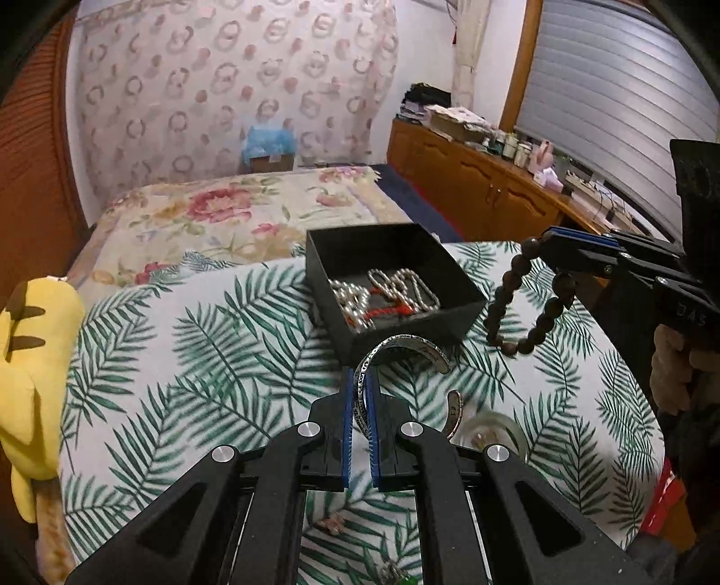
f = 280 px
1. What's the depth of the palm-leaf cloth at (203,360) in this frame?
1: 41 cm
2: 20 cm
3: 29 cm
2: 20 cm
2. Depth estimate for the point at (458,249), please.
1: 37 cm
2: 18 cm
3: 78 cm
1: 37 cm
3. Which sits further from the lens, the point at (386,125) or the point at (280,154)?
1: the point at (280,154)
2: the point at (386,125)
2: the point at (386,125)
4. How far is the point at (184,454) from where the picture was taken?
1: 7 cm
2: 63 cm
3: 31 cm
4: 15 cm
4: 15 cm
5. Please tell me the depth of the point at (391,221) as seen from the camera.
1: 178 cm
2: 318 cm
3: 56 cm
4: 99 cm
4: 99 cm
